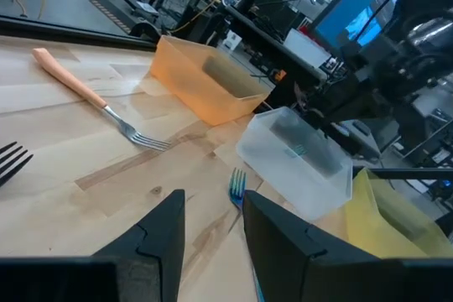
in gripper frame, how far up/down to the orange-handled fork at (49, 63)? Up by 1.8 in.
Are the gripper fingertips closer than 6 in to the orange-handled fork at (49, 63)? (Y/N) N.
